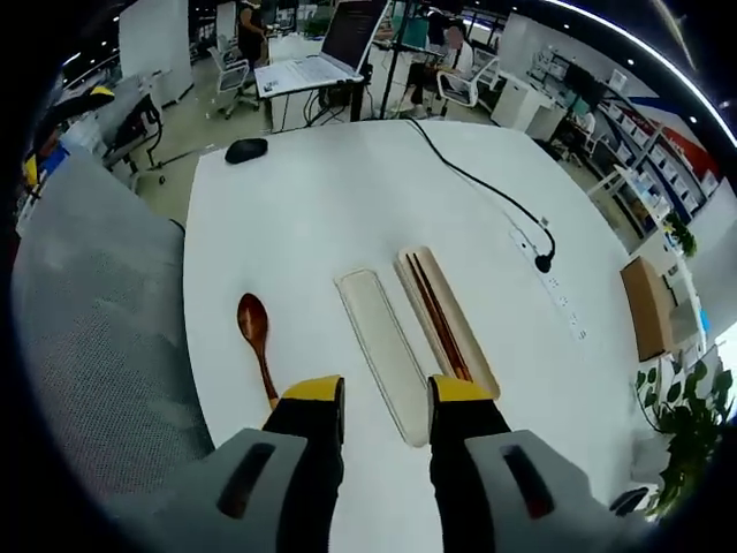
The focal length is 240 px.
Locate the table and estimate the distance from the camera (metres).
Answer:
[334, 196], 0.404 metres

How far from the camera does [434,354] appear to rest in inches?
11.33

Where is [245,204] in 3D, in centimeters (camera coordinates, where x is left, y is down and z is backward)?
(23.4, -11.2, -36.8)

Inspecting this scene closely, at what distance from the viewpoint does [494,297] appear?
34.8 centimetres

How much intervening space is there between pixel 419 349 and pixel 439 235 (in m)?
0.193

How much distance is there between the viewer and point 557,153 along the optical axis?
9.656 feet

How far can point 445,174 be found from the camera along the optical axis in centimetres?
49.3

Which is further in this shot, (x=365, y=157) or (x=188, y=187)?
(x=188, y=187)

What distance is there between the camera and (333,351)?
0.273 metres

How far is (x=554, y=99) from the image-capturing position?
2.552m

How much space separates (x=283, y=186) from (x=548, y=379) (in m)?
0.560

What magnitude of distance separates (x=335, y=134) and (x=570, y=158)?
4.550m

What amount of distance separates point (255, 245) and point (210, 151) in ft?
6.933

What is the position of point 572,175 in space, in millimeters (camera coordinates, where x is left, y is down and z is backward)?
(-3003, -1450, -2705)

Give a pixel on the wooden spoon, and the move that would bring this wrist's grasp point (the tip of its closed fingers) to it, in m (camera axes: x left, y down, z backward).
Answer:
(257,341), offset (0.157, 0.031, -0.126)

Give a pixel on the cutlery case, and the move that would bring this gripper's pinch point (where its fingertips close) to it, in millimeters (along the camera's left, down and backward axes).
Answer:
[450,325], offset (-81, 19, -176)

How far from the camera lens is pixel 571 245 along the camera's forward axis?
46.4cm

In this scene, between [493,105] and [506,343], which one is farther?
[493,105]

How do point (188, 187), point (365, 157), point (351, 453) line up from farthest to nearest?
point (188, 187), point (365, 157), point (351, 453)

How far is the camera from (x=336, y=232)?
36.4 centimetres
